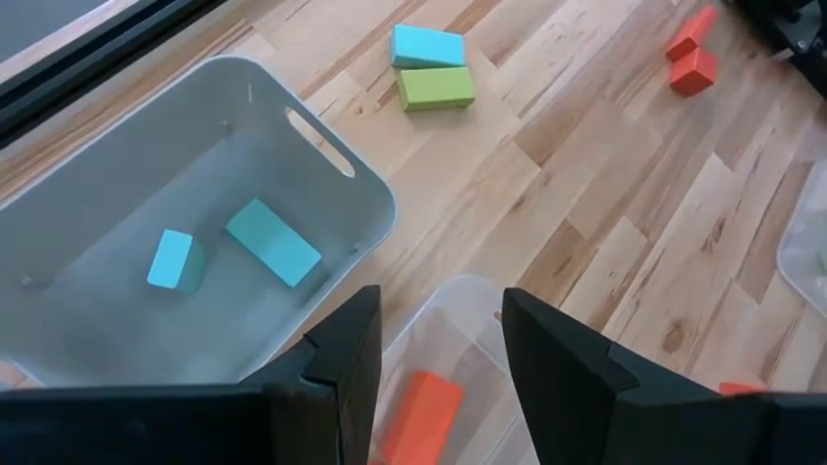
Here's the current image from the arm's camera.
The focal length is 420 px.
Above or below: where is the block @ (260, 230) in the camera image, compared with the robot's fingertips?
above

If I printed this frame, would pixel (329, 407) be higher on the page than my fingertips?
no

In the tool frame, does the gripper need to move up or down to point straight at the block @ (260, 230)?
down

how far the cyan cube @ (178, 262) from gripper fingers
178 mm

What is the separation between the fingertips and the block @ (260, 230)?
207 mm

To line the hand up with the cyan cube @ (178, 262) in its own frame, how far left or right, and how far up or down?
138 mm to the left and 34 mm down

